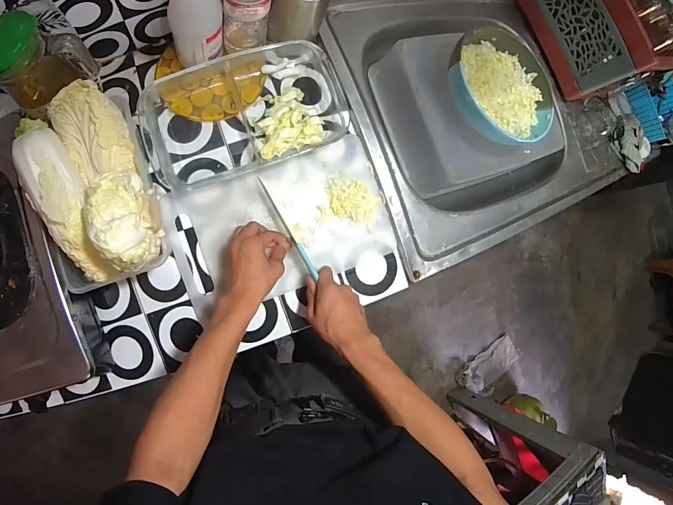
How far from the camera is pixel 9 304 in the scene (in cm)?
34.5

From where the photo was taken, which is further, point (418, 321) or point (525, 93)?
point (418, 321)

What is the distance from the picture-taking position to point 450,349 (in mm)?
1535

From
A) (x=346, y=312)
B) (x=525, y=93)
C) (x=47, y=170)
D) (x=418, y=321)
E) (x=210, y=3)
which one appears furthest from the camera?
(x=418, y=321)

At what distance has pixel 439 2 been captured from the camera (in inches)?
24.63

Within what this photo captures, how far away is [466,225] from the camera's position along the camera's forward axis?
24.98 inches

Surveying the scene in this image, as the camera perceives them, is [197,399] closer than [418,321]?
Yes

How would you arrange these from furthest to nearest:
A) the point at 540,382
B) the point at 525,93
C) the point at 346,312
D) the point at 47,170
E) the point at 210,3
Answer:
the point at 540,382 > the point at 525,93 > the point at 346,312 > the point at 210,3 > the point at 47,170

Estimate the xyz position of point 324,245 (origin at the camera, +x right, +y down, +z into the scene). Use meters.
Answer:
(-0.018, -0.011, 0.574)

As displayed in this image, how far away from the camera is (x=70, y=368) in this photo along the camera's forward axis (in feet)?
1.223

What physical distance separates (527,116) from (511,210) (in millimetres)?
181

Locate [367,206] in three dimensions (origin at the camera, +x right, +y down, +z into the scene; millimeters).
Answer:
(47, -70, 574)

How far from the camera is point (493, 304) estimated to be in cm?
159.0

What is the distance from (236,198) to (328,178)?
143 mm

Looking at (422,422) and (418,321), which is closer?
(422,422)

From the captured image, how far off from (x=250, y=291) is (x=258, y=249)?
0.056 metres

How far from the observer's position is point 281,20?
1.537ft

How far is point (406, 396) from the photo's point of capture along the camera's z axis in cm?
41.5

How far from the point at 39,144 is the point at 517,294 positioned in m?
1.801

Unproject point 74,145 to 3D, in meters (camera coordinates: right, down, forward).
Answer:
(-0.316, -0.132, 0.367)

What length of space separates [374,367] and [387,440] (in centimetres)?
9.3

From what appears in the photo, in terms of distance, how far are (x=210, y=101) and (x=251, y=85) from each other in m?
0.068

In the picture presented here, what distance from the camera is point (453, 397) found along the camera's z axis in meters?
1.475
